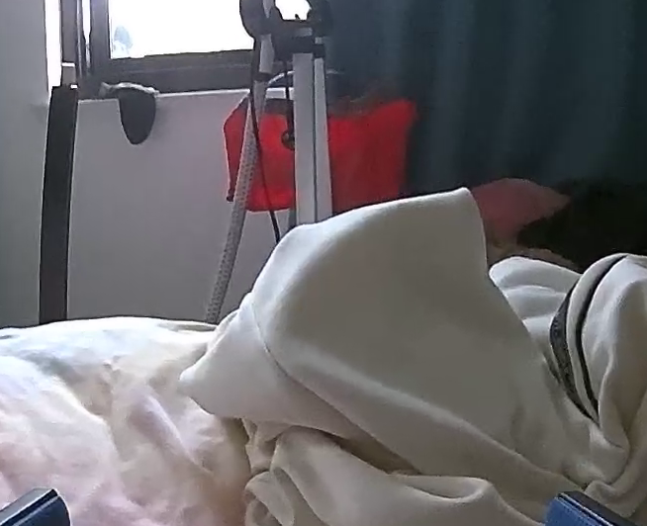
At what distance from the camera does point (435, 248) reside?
48.8cm

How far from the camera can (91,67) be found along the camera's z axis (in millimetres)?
1839

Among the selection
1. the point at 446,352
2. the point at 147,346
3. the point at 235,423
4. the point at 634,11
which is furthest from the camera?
the point at 634,11

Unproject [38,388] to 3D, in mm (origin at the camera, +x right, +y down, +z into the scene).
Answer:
(-238, 102, 581)

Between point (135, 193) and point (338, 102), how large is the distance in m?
0.635

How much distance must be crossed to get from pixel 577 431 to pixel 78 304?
1.615 meters

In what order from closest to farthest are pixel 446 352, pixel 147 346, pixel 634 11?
1. pixel 446 352
2. pixel 147 346
3. pixel 634 11

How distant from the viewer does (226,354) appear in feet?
1.531

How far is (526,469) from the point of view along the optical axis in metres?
0.370

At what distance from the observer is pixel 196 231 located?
178.9 cm

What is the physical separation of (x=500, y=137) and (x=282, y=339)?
53.46 inches

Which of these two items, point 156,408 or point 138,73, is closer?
point 156,408

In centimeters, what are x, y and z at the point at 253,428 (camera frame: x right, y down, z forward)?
(-4.5, 10.7, 47.3)

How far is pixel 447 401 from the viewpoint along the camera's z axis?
0.419 meters

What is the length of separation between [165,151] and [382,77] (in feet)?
1.804

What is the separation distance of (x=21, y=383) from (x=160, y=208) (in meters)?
1.224

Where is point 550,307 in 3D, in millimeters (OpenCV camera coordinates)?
(161, 30, 510)

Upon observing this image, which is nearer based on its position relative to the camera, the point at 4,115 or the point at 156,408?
the point at 156,408

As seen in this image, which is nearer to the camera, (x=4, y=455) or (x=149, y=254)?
(x=4, y=455)

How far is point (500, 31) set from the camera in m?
1.615

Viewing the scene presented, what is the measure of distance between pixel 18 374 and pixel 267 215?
2.979 ft

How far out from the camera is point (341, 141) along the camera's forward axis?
1340 millimetres

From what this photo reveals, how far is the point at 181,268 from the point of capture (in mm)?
1802
